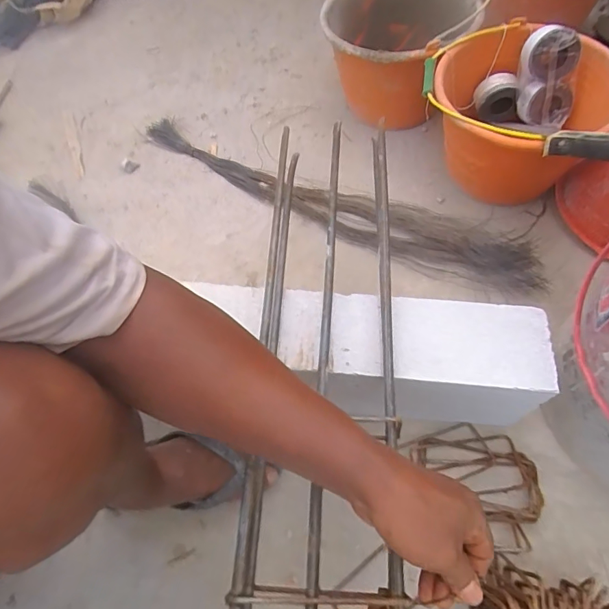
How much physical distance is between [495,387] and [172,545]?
0.49m

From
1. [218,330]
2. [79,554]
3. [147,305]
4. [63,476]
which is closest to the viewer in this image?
[63,476]

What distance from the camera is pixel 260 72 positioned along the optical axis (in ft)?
3.74

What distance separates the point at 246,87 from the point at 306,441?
1037 millimetres

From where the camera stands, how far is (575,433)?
25.86 inches

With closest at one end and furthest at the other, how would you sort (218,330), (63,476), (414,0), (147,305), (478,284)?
(63,476)
(147,305)
(218,330)
(478,284)
(414,0)

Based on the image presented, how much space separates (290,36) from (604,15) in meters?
0.91

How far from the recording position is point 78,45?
1338 millimetres

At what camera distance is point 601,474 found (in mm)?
641

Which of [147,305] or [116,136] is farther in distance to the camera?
[116,136]

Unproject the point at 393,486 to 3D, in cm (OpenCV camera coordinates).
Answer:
(6.3, 12.3, 31.8)

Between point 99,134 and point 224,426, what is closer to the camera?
point 224,426

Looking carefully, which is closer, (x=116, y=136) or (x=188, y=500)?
(x=188, y=500)

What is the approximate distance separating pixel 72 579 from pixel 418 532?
22.60 inches

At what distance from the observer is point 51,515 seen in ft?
0.88

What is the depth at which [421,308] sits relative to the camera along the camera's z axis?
1.755 feet

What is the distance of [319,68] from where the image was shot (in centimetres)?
118.9

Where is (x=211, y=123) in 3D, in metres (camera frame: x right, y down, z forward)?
(-0.231, -0.457, 1.059)

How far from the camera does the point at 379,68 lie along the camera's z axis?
79.7cm

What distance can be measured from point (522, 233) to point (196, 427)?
2.355ft

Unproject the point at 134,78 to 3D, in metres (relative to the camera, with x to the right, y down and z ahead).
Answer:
(-0.496, -0.665, 1.230)

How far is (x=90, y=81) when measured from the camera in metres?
1.26

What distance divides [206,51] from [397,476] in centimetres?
129.5
